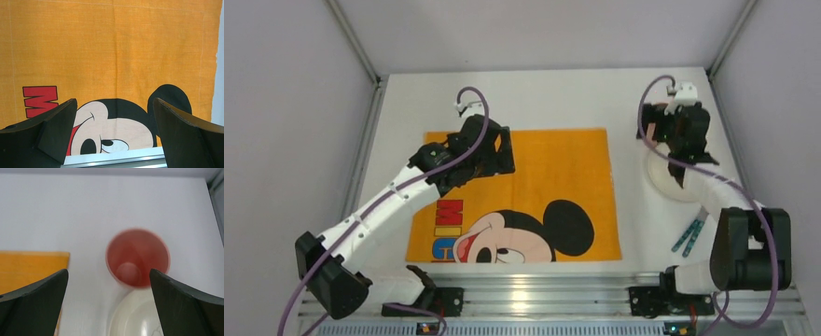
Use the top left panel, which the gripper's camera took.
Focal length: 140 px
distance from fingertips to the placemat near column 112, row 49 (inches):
8
